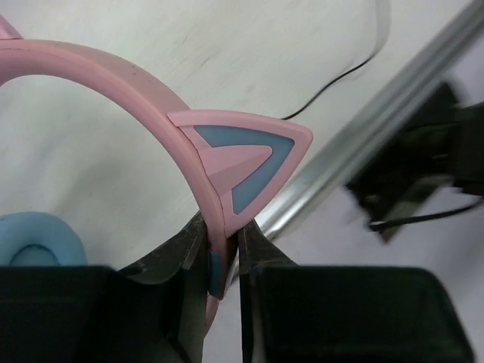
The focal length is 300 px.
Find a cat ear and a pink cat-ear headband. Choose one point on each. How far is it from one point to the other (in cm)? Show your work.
Cat ear: at (251, 153), depth: about 10.6 cm
Pink cat-ear headband: at (236, 158), depth: about 10.6 cm
Offset across the image: about 0.6 cm
Depth offset = 10.6 - 10.6 = 0.0 cm
Total distance = sqrt(offset across the image^2 + depth offset^2) = sqrt(0.6^2 + 0.0^2) = 0.6 cm
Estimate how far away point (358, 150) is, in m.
0.413
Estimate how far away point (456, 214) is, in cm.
49.8
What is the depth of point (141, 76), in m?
0.108
